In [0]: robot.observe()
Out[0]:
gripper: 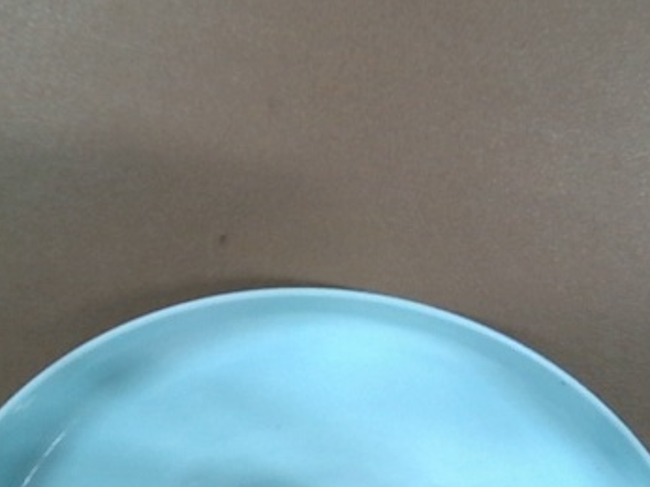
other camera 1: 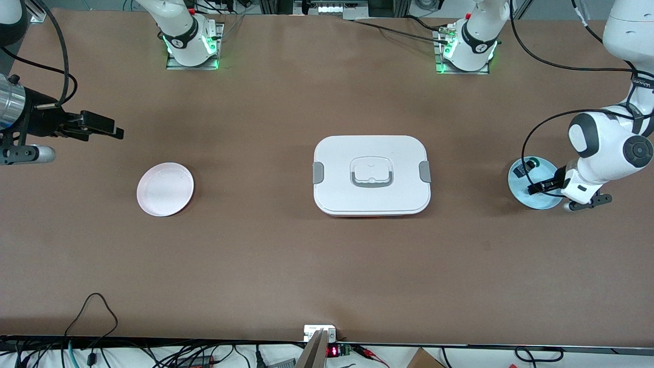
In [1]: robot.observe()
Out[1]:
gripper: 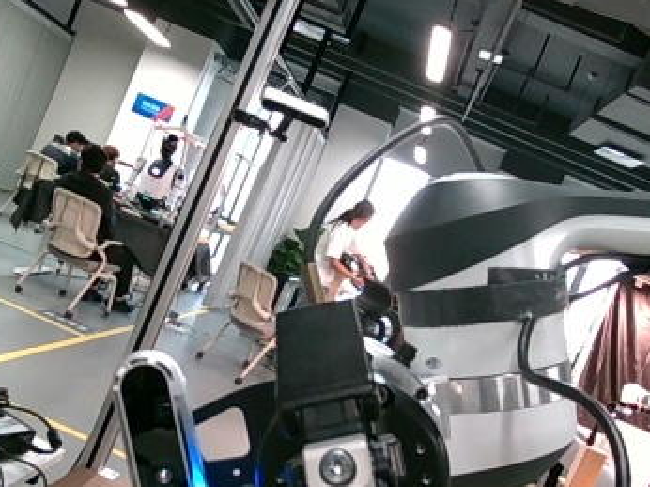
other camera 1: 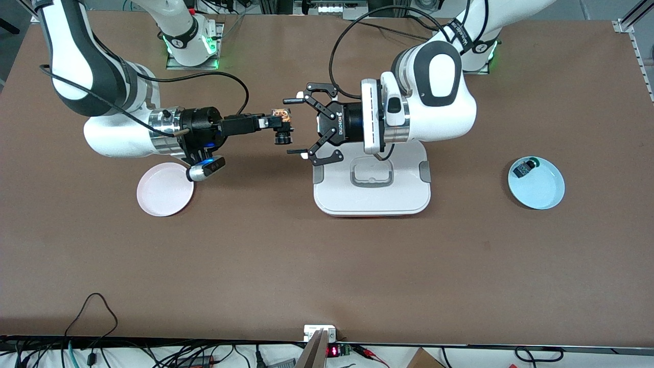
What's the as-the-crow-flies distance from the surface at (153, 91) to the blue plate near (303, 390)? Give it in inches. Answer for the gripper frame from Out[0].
3.0 inches or so.
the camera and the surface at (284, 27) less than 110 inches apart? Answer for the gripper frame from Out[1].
yes
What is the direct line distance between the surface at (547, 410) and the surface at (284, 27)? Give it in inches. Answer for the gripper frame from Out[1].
roughly 37.8 inches
